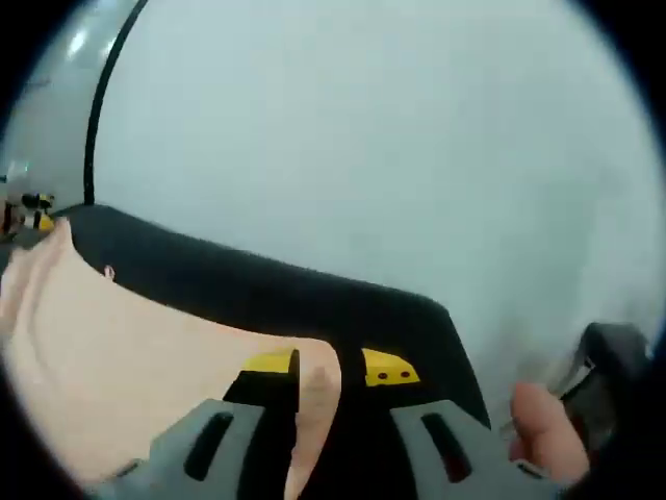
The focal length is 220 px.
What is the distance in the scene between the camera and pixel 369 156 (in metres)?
0.302

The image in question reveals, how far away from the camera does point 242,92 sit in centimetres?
30.3

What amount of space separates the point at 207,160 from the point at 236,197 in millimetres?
107

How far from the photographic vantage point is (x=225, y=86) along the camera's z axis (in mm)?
303

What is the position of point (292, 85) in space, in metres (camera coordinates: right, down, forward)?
(-0.063, -0.268, 0.284)

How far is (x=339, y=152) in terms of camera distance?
31.0cm

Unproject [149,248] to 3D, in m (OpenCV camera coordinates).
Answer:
(-0.397, -0.003, 0.360)

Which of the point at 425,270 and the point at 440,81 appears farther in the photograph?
the point at 425,270

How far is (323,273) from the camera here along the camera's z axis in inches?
15.28

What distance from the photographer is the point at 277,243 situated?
1.285ft

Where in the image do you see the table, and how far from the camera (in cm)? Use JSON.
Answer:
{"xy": [260, 286], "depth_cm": 31.7}

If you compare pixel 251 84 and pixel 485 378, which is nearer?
pixel 251 84

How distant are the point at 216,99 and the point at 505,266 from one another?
0.620m

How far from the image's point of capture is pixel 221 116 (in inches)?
12.86

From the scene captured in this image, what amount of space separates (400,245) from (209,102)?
1.502ft

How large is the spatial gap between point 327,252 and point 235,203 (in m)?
0.197

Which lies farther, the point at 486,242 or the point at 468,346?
the point at 468,346

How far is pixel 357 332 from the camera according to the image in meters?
0.254
